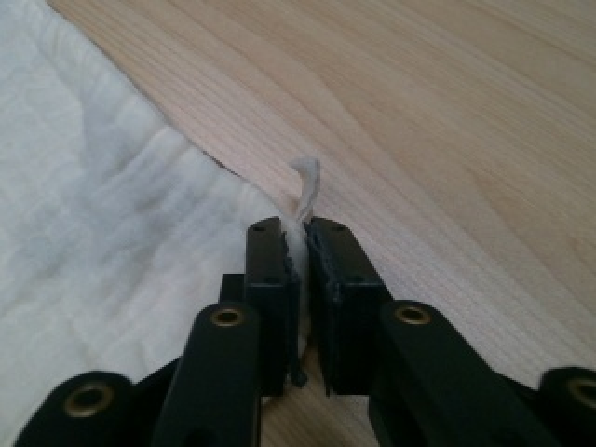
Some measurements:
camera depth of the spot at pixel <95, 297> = 11.0 centimeters
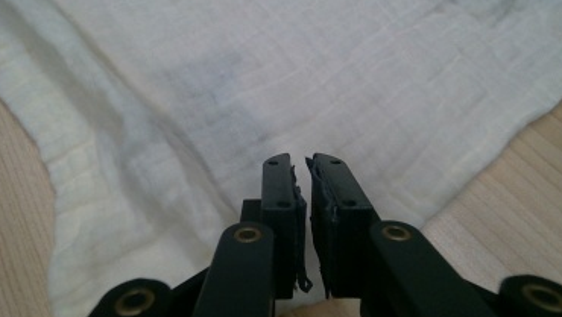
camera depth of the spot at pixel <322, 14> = 16.1 centimeters
